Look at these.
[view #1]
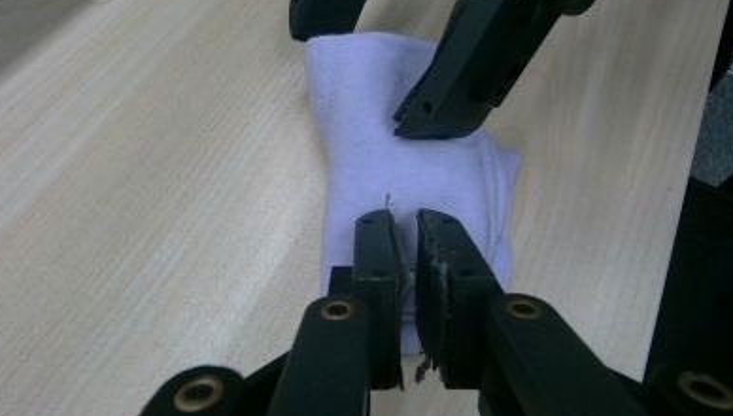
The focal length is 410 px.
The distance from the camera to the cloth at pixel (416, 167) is 10.8 cm.
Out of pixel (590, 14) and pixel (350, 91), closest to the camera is pixel (350, 91).
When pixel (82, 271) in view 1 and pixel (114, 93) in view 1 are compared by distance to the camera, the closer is pixel (82, 271) in view 1.
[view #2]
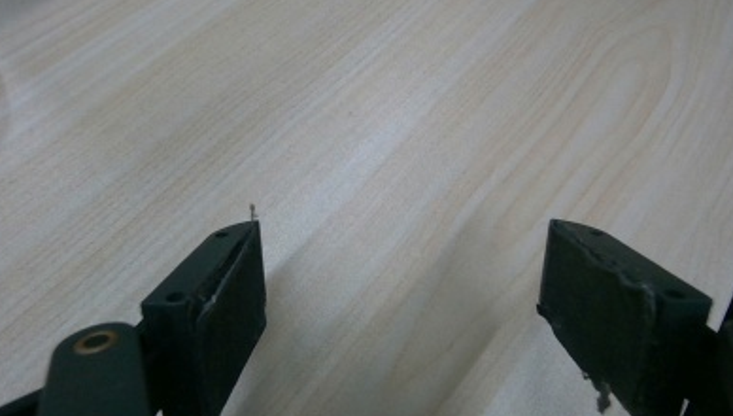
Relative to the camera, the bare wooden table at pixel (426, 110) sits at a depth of 14.1 cm.
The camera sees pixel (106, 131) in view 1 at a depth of 14.4 cm.
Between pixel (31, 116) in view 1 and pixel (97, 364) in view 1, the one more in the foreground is pixel (97, 364) in view 1.
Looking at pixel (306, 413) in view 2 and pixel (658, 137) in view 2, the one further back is pixel (658, 137) in view 2.
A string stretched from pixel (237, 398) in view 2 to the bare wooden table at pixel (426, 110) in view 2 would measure 10.4 cm.
